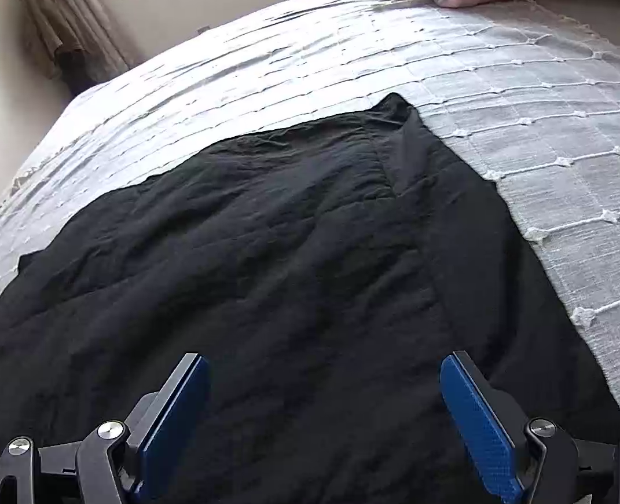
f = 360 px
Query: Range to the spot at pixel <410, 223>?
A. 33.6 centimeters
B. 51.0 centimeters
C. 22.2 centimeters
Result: C
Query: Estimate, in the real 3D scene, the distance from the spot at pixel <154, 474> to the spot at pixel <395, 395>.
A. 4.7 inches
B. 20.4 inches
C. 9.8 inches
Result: A
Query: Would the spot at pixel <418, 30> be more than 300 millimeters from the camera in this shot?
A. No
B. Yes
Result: B
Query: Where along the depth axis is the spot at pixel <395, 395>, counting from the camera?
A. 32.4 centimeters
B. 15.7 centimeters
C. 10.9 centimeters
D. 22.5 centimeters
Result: B
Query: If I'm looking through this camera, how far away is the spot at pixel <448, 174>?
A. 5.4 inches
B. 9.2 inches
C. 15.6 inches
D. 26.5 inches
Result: B
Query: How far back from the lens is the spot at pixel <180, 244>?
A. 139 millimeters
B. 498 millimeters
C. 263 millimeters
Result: C
